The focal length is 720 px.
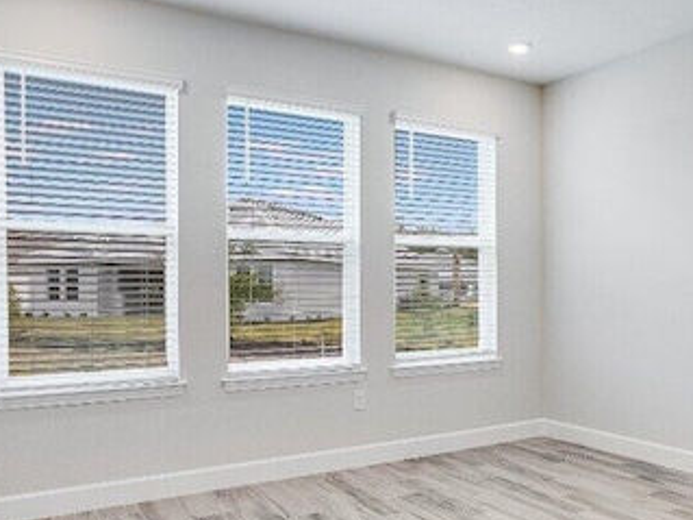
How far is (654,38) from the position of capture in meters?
4.37

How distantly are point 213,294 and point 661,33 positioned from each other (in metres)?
3.15

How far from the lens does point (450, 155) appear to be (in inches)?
205

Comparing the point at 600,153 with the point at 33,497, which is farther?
the point at 600,153

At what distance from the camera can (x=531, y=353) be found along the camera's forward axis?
543 centimetres

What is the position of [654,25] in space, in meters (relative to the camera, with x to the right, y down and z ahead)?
(1.86, -1.42, 4.15)

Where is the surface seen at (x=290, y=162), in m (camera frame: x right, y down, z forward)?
(-0.33, -0.61, 4.62)

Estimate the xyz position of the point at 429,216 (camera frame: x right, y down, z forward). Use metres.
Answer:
(0.60, -0.31, 5.11)

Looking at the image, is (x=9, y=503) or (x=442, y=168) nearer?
(x=9, y=503)

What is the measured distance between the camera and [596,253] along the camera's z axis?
4.97 meters

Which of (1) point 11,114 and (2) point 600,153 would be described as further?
(2) point 600,153

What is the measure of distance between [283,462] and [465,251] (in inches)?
78.4

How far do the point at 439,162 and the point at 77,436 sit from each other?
2877 mm

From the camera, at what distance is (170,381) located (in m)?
4.18

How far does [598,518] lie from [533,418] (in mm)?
2022

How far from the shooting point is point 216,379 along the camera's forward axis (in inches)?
170

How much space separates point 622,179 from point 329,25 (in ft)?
7.19

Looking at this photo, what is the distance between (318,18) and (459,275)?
2026mm

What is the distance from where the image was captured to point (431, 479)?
428cm

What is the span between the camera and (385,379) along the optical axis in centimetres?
483

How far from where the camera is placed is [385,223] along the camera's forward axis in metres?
4.87
